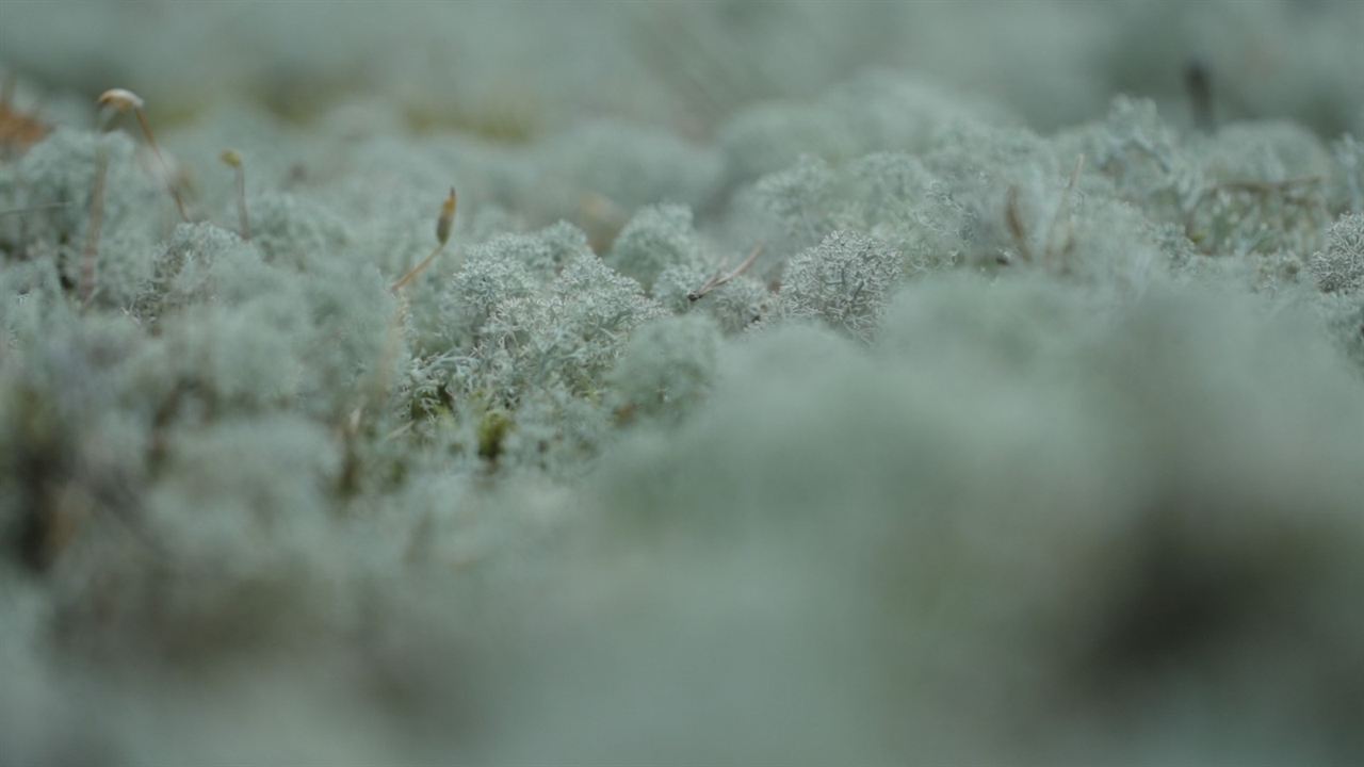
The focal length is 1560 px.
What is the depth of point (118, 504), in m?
0.173
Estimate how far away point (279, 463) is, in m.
0.175
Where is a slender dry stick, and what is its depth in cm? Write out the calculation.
Location: (93, 228)
Edges: (83, 305), (102, 145)
Span in pixels = sqrt((102 - 83)^2 + (305 - 145)^2) = 161 px
True span: about 2.4 cm
Distance = focal length * true span / span in pixels = 1560 * 2.4 / 161 = 23.3 cm
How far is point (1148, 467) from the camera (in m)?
0.165
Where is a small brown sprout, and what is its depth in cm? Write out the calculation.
Location: (136, 110)
Edges: (115, 87), (189, 218)
Span in pixels = sqrt((189 - 115)^2 + (218 - 87)^2) = 150 px
True span: about 2.4 cm
Distance = focal length * true span / span in pixels = 1560 * 2.4 / 150 = 25.0 cm
